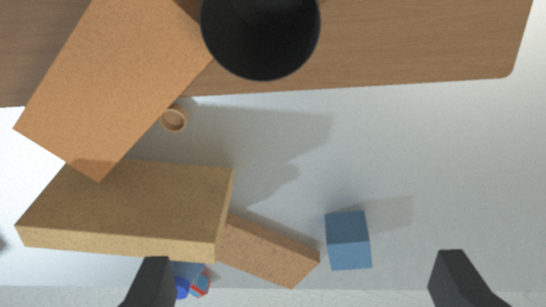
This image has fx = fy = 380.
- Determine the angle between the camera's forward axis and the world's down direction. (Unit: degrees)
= 37
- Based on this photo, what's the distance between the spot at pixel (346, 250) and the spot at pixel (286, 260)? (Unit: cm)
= 11.8
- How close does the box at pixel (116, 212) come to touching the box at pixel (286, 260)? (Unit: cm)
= 4.7
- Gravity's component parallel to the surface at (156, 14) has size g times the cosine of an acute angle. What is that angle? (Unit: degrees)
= 90
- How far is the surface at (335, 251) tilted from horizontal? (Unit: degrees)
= 0
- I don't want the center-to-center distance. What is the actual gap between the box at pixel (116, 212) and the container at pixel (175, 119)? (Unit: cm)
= 6.2
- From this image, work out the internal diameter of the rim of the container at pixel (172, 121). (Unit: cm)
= 2.9
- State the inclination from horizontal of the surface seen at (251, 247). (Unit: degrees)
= 0
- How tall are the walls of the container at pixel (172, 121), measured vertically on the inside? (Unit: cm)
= 1.2
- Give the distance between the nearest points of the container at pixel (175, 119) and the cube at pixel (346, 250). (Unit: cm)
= 24.5
